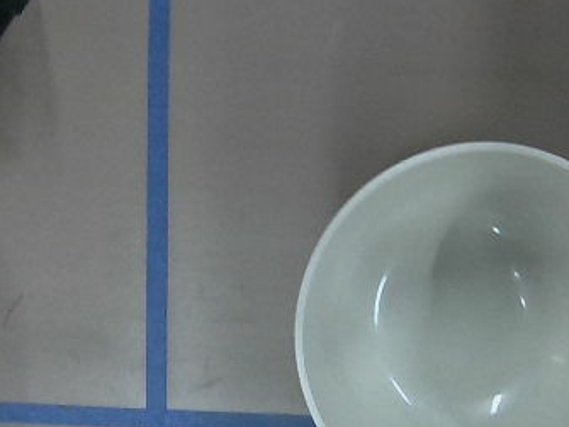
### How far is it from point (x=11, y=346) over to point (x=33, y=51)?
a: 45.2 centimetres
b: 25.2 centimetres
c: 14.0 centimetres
c

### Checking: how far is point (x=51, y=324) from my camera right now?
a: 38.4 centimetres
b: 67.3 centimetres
a

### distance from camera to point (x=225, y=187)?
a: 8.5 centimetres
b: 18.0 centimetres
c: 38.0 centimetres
c

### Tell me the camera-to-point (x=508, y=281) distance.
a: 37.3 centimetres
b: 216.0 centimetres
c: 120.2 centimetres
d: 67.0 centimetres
a

